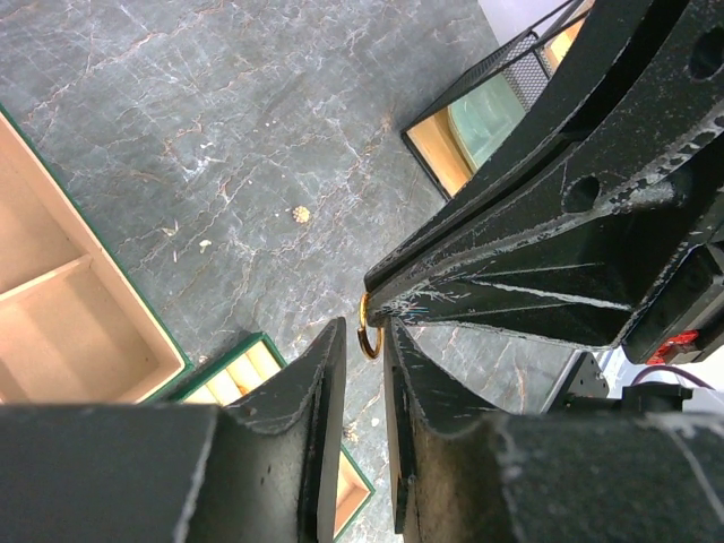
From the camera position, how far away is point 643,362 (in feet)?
0.43

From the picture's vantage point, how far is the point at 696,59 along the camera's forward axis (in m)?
0.07

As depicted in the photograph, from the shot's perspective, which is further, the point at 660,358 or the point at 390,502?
the point at 390,502

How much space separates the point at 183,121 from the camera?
327 mm

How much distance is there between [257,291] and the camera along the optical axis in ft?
1.11

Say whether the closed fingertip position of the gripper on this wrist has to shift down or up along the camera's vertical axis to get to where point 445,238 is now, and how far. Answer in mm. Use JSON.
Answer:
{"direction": "up", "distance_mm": 29}

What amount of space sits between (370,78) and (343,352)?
39.2cm

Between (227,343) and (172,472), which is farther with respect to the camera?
(227,343)

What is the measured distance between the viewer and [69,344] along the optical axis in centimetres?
25.9

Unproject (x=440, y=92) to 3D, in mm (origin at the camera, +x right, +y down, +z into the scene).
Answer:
(83, -208, 508)

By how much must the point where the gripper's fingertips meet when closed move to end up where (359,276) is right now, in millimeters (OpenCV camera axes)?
(-7, -16, 248)

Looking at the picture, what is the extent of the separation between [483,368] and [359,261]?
187 millimetres

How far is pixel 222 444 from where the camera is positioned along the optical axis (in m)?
0.03

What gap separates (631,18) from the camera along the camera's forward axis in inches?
3.53

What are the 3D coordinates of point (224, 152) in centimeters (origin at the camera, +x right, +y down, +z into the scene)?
(-11.2, -9.4, 34.2)

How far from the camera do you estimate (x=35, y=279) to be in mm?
230

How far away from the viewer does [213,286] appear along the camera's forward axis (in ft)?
1.05

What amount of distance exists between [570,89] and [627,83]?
0.01 metres

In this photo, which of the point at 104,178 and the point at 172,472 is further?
the point at 104,178

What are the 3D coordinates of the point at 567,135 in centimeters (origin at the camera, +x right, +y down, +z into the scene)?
(4.7, -3.3, 10.5)

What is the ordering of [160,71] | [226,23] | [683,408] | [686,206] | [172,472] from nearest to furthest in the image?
[172,472] → [686,206] → [160,71] → [226,23] → [683,408]

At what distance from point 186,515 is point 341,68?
17.75 inches

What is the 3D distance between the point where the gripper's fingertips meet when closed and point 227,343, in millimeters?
200

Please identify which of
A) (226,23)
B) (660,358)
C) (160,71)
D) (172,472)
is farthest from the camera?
(226,23)

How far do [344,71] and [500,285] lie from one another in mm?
362

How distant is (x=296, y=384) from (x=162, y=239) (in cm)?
25.4

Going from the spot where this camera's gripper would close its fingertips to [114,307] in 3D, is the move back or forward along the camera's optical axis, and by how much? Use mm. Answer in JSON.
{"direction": "forward", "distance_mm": 126}
